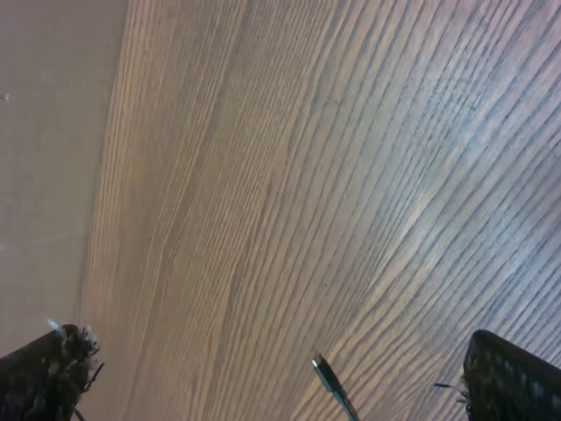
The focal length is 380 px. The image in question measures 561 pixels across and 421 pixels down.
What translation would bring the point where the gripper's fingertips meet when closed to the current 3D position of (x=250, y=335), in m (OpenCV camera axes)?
(-0.030, 0.091, 0.287)

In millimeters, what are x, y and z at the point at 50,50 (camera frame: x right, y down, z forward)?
(-237, -165, 390)

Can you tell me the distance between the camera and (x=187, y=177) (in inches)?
15.83

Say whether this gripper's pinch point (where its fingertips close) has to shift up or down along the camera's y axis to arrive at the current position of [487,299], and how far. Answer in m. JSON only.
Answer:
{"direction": "down", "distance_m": 0.024}

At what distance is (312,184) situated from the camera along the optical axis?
31.3 centimetres

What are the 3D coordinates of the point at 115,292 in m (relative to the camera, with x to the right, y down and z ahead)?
(-0.229, 0.114, 0.527)

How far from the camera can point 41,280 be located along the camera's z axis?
53.1 centimetres

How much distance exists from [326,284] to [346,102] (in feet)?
0.487

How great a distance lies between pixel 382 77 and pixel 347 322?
7.59 inches

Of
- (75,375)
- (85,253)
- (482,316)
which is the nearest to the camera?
(75,375)

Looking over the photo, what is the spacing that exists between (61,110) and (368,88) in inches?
13.81

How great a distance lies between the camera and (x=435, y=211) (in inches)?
10.18

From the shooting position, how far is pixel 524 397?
0.073 m

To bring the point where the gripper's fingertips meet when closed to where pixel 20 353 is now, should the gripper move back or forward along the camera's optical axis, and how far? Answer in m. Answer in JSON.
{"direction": "back", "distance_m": 0.020}

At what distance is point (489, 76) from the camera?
22.7 centimetres

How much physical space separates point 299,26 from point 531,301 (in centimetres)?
25.4

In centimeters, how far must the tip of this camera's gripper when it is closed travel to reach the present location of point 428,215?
19.8

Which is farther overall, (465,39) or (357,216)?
(357,216)

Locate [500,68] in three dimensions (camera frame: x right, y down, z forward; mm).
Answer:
(132, -85, 223)

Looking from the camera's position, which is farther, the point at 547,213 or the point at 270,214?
the point at 270,214

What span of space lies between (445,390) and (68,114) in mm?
468

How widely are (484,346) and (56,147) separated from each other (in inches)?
19.29

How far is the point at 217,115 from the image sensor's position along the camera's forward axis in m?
0.362

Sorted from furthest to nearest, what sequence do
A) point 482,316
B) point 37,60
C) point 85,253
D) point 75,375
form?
point 85,253, point 37,60, point 482,316, point 75,375

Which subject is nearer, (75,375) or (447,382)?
(75,375)

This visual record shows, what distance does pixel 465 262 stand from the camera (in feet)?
0.827

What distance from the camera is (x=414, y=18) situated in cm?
24.7
